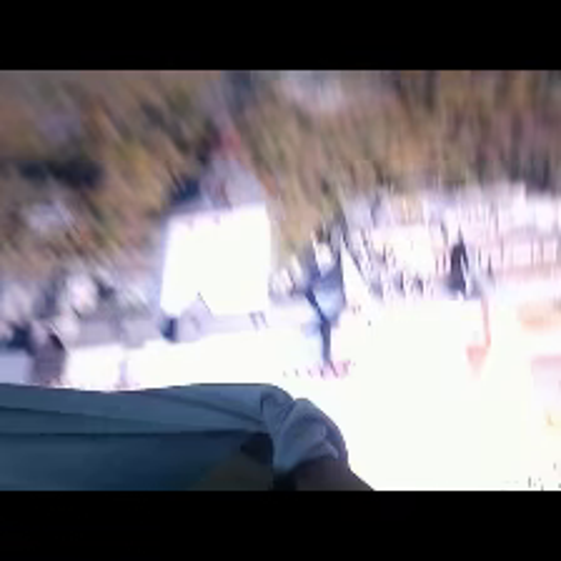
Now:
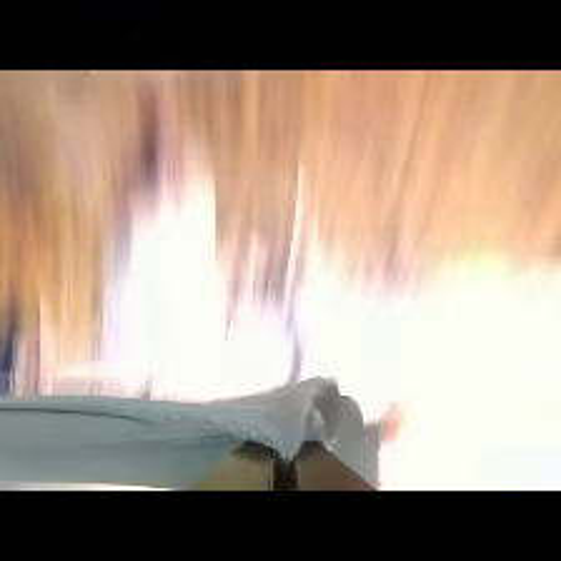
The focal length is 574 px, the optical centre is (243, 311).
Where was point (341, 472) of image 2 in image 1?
on the gripper
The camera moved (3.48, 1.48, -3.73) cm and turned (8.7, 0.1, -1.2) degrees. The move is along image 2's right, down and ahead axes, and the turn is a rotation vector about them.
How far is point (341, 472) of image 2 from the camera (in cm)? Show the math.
Match in image 1: it moves with the camera, so can't triangulate
Depth by eye: about 14.7 cm
